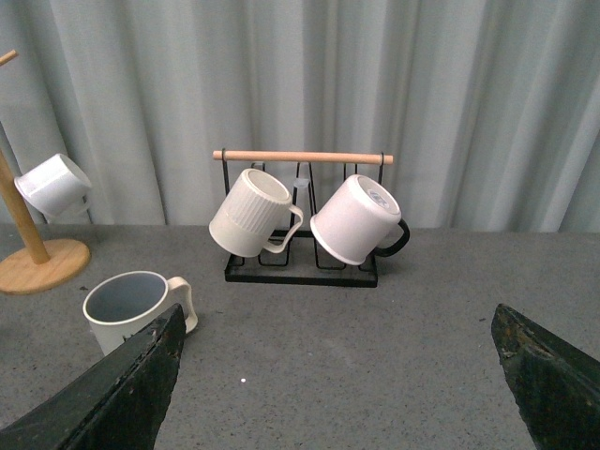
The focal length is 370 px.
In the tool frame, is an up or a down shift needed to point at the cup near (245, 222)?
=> The gripper should go down.
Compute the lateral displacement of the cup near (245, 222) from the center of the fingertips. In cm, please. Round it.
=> For the cup near (245, 222): 8 cm left.
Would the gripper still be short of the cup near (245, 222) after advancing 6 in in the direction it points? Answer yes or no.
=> yes
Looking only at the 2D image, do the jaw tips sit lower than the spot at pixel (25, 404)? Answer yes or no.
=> No.
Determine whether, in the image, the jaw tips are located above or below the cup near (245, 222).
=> In the image, the jaw tips are below the cup near (245, 222).
